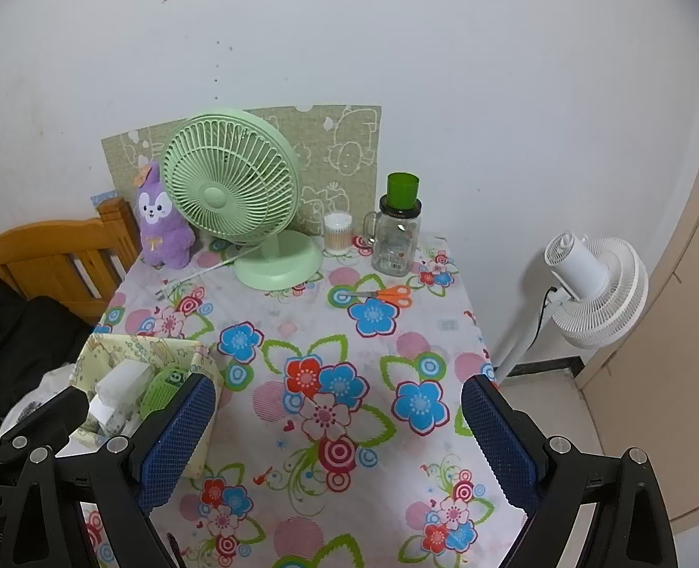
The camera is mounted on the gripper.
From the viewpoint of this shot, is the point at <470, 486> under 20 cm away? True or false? False.
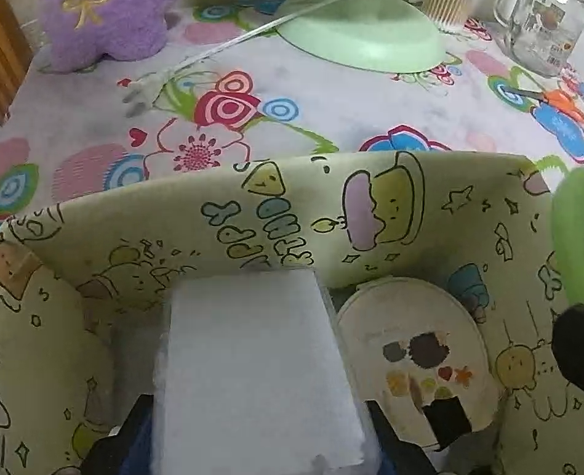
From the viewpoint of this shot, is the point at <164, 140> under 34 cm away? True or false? True.
